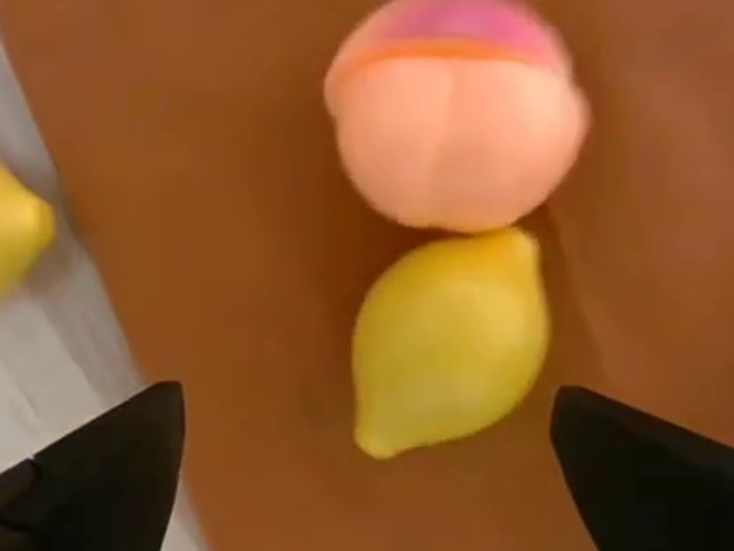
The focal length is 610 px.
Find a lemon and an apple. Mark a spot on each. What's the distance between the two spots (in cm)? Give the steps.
Lemon: at (447, 342), depth ≈ 13.2 cm
Apple: at (460, 109), depth ≈ 11.8 cm
Difference in the image plane ≈ 4.6 cm
Depth difference = 13.2 - 11.8 = 1.4 cm
Distance = √(difference in the image plane² + depth difference²) = √(4.6² + 1.4²) = 4.8 cm
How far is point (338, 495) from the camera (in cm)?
17.5
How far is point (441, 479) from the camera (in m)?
0.173
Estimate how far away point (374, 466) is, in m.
0.173
